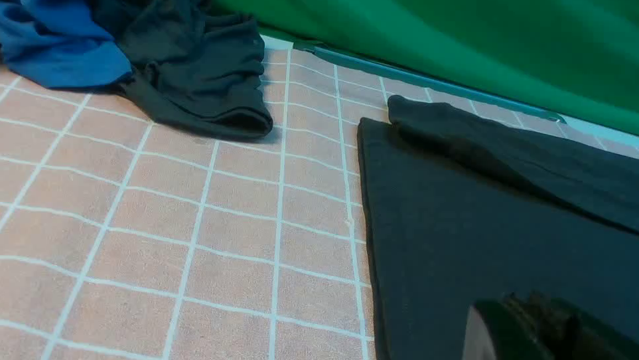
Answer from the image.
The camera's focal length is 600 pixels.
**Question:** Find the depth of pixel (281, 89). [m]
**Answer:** That's 0.519 m.

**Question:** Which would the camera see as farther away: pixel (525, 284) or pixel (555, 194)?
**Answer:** Pixel (555, 194) is the more distant one.

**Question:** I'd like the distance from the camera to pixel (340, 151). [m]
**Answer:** Close to 0.459 m.

